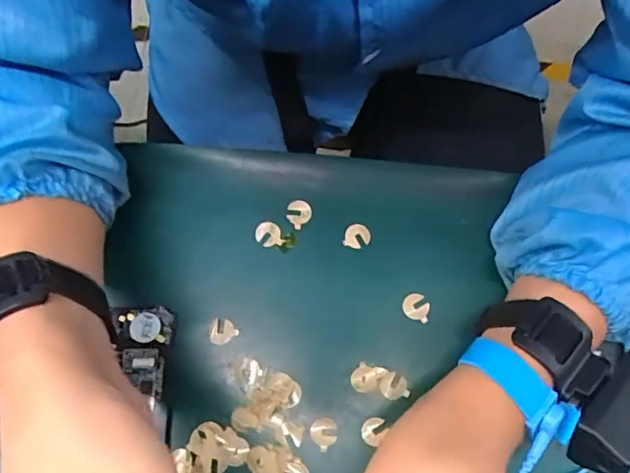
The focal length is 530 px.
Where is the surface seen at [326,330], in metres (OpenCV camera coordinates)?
(0.008, 0.064, 0.358)

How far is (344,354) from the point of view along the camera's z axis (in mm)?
353

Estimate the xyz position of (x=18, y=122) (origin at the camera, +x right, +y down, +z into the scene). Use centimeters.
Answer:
(-16.5, -6.3, 30.7)

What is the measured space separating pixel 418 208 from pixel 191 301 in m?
0.173

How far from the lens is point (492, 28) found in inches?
15.38

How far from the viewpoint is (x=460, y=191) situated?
381 millimetres

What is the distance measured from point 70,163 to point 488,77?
413 millimetres

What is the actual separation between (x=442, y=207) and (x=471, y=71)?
0.228 meters

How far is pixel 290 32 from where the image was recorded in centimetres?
35.3

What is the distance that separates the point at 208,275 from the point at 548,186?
0.235 metres

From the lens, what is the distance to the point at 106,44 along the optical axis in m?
0.339

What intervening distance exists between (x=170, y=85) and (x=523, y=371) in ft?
1.613

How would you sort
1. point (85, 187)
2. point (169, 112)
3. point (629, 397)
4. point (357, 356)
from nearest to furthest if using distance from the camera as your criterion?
point (629, 397), point (85, 187), point (357, 356), point (169, 112)

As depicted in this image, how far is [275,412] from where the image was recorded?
34.2cm

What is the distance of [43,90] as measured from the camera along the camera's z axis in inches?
13.17

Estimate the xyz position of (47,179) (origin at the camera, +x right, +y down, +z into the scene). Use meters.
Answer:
(-0.146, -0.031, 0.301)

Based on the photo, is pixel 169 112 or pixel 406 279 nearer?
pixel 406 279

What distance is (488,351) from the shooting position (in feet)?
0.924

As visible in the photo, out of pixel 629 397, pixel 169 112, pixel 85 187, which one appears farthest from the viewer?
pixel 169 112

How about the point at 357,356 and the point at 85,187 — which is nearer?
the point at 85,187

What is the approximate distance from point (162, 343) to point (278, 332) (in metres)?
0.076

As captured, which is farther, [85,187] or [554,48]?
[554,48]

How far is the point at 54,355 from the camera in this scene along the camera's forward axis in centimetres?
22.9
